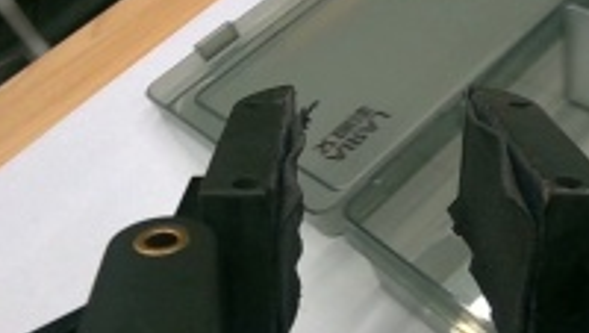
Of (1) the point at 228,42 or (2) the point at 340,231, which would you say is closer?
(2) the point at 340,231

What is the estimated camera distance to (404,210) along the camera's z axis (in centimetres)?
19.3

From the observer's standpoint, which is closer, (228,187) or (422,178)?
(228,187)

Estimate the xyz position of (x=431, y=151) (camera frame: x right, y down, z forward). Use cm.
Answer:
(3.9, -0.4, 18.1)

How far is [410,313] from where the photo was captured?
18.9 centimetres

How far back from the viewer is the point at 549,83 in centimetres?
20.7

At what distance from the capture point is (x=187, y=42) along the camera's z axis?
1.047 feet

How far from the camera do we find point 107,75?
0.36 m

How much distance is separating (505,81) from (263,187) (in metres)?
0.13

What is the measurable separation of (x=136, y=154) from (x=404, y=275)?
6.18 inches

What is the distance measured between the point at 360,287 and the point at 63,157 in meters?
0.16

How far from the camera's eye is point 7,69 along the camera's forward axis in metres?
1.67

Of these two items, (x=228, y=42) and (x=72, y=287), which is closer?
(x=72, y=287)

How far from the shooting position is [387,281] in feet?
0.62

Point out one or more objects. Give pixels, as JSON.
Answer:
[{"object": "box wall", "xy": [481, 313]}]

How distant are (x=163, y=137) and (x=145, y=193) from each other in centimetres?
3.0

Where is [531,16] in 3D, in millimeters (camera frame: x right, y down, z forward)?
(96, -61, 253)

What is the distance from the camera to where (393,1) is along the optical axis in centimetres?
28.5
